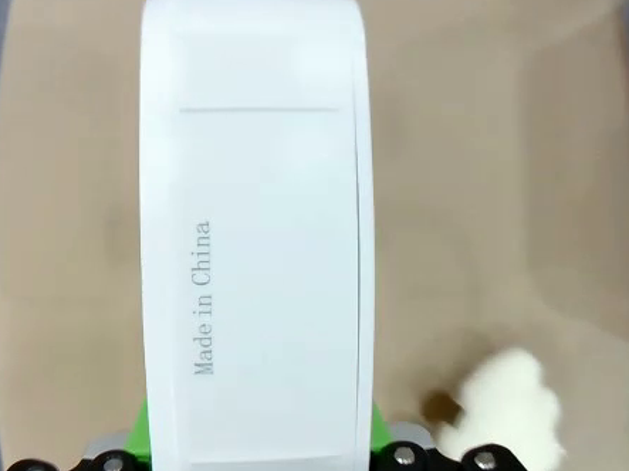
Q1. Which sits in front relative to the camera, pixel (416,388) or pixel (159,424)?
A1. pixel (159,424)

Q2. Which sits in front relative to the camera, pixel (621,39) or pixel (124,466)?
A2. pixel (124,466)

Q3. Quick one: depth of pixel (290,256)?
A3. Roughly 10 centimeters.

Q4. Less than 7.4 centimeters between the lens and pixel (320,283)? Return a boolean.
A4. false

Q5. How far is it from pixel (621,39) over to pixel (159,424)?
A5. 37 centimeters or so.

